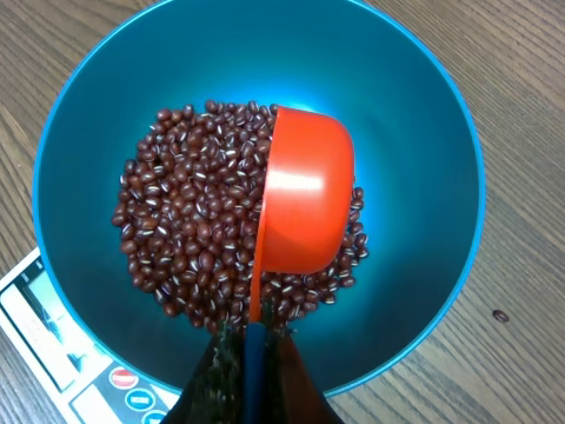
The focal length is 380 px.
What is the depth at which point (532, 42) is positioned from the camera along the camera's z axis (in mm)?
287

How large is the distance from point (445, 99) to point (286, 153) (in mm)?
77

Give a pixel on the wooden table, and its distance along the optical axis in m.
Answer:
(550, 283), 0.241 m

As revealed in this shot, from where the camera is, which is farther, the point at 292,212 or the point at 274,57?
the point at 274,57

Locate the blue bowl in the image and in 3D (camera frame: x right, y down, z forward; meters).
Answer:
[421,153], at (0.062, -0.026, 0.173)

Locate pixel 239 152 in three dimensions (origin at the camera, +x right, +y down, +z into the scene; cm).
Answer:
(-2.2, -3.1, 19.5)

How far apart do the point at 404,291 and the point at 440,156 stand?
0.191 feet

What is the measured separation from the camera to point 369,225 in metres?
0.199

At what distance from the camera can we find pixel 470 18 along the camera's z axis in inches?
11.45

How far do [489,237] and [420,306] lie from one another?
0.133 meters

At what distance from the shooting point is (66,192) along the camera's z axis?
5.96 inches

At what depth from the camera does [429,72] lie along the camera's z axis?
0.156 metres

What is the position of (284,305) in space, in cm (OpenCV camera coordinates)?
(0.1, 4.4, 18.1)

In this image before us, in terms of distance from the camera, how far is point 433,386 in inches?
8.75

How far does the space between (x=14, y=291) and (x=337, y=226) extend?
0.634 ft

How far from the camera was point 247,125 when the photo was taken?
207mm

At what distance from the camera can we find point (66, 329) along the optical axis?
0.205m

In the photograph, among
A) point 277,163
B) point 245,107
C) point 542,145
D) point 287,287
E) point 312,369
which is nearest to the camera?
point 277,163

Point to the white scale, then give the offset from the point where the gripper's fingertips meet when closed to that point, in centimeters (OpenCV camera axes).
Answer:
(45, 318), offset (-12.7, 2.5, 11.1)

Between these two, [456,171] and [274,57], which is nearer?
[456,171]

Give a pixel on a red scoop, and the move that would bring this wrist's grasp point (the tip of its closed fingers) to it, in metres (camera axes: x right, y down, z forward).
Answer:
[303, 201], offset (0.011, -0.038, 0.024)
